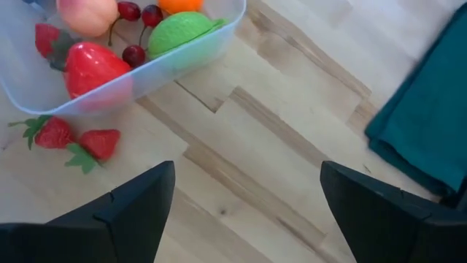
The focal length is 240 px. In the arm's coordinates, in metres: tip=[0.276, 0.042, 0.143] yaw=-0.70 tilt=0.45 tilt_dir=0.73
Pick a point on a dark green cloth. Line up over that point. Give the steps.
Dark green cloth: at (431, 139)
Going straight down, the gripper lands at: (232, 159)
Offset right in the picture ~ 0.241 m
Offset up in the picture ~ 0.024 m
Picture right, in the arm's axes = (cos(yaw), sin(yaw)) = (cos(-0.70), sin(-0.70)) = (0.765, -0.644)
Picture up, in the arm's axes = (-sin(yaw), cos(yaw)) = (0.644, 0.765)
Move = offset right * picture right + offset up * picture up = 0.241 * (0.765, -0.644) + 0.024 * (0.644, 0.765) = (0.200, -0.137) m
New position = tip + move = (0.276, 0.042) + (0.200, -0.137) = (0.476, -0.095) m
Distance to move = sqrt(0.200**2 + (-0.137)**2) = 0.242 m
Lined up before the move (within 0.02 m)? 0.242 >= 0.02, so no
